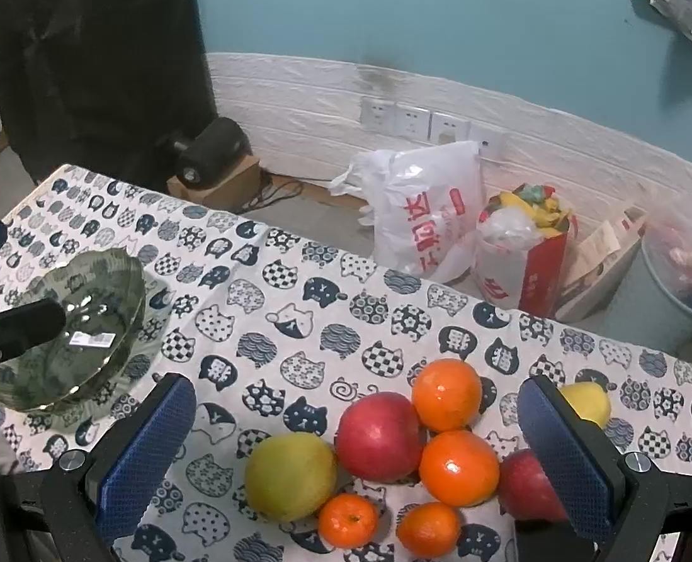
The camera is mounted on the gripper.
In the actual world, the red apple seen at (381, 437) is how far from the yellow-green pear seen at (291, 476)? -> approx 7.2 centimeters
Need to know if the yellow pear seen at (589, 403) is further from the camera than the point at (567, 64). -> No.
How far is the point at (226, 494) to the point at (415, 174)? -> Roughly 67.2 centimeters.
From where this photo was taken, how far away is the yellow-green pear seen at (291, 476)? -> Estimated at 25.3 centimeters.
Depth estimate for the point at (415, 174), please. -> About 76.7 centimeters from the camera.
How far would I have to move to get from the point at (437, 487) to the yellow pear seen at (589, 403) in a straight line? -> My estimate is 14.4 centimeters.
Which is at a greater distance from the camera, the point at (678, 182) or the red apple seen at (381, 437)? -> That would be the point at (678, 182).
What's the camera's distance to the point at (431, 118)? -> I'd say 79.3 centimeters.
